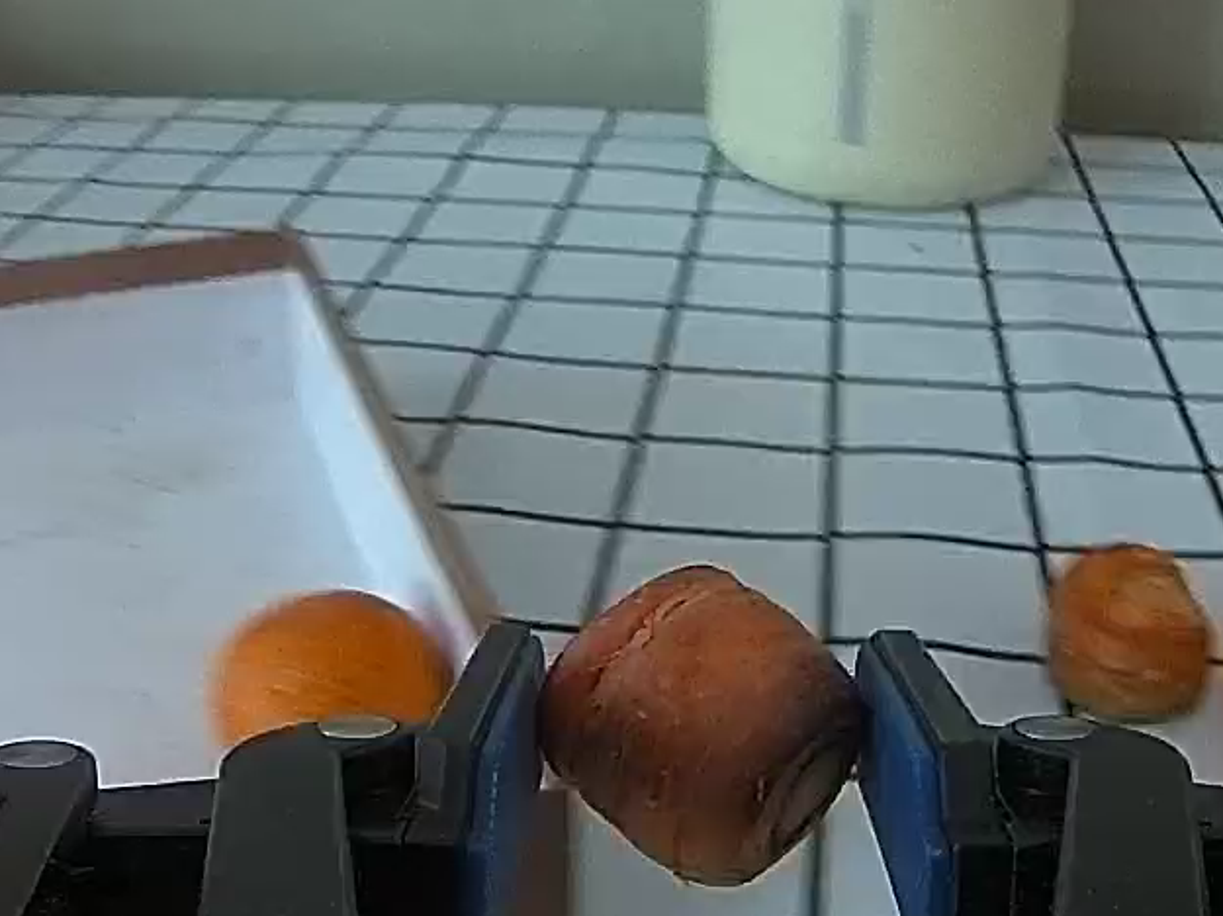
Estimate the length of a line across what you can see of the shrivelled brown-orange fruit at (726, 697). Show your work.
True size ≈ 2.7 cm
Opposite edges: (607, 817), (801, 623)
Apparent size = √((801 − 607)² + (817 − 623)²) = 274 px
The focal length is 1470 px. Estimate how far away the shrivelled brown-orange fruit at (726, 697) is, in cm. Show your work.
Depth = focal length × true size ÷ apparent size = 1470 × 2.7 ÷ 274 = 14.5 cm
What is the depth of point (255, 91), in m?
0.663
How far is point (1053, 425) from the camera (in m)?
0.369
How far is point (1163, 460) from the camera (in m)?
0.353
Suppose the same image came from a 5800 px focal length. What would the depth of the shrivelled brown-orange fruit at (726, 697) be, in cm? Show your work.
Depth = focal length × true size ÷ apparent size = 5800 × 2.7 ÷ 274 = 57.2 cm
